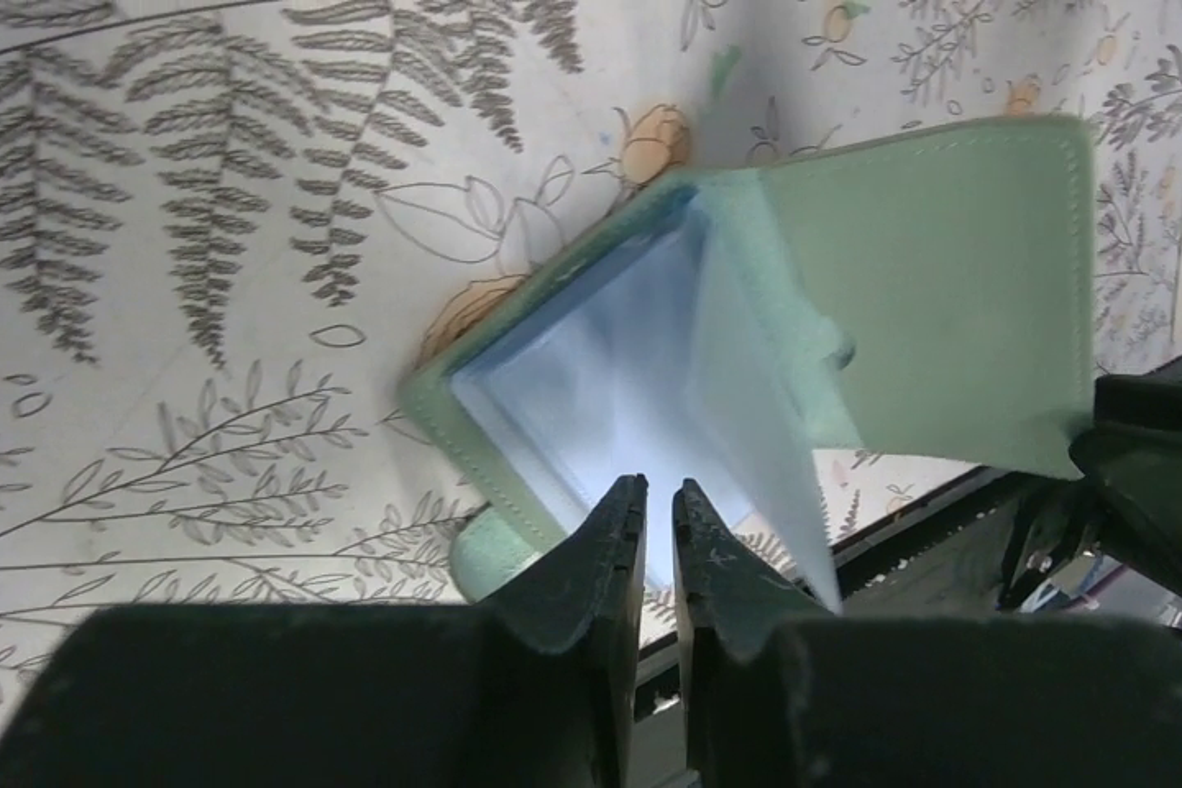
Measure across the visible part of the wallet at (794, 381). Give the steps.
Real size ~ 14.5 cm
Edges: (431, 441), (1091, 333)
Size in pixels = sqrt((1091 - 431)**2 + (441 - 333)**2) = 669 px
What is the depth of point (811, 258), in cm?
16.7
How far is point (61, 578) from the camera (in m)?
0.123
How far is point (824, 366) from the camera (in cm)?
19.1
